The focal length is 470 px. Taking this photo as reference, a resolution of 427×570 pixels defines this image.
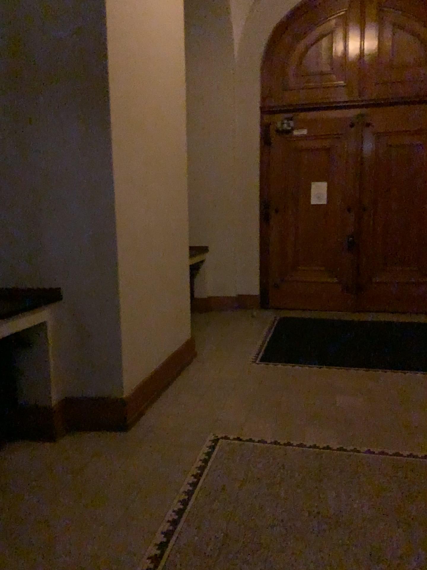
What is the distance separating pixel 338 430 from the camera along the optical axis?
10.0 feet

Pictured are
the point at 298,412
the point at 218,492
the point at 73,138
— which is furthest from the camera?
the point at 298,412

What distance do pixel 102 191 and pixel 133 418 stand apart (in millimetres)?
1551

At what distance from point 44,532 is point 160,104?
9.65ft

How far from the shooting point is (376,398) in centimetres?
353

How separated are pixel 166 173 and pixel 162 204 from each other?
0.28 metres

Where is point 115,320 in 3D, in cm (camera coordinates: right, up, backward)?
(-63, -27, -308)

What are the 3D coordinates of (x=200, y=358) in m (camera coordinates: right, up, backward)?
(-0.12, -0.77, -4.59)

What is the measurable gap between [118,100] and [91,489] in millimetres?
2258

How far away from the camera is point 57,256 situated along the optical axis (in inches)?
120

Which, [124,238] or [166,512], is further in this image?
[124,238]

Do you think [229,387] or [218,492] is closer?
[218,492]

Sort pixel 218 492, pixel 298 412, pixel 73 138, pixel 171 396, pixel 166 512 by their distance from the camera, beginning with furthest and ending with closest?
pixel 171 396
pixel 298 412
pixel 73 138
pixel 218 492
pixel 166 512

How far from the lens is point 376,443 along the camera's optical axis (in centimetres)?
287

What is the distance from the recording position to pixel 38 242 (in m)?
3.06

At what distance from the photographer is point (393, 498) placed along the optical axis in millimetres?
2324

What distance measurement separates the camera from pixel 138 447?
287cm

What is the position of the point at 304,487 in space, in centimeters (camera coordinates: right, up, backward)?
(47, -107, -242)

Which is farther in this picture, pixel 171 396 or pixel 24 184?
pixel 171 396

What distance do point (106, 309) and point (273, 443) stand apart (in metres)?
1.35

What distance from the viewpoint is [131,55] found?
3.16m

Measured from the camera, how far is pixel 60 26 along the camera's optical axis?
2.86 metres

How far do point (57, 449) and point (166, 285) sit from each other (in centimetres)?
155
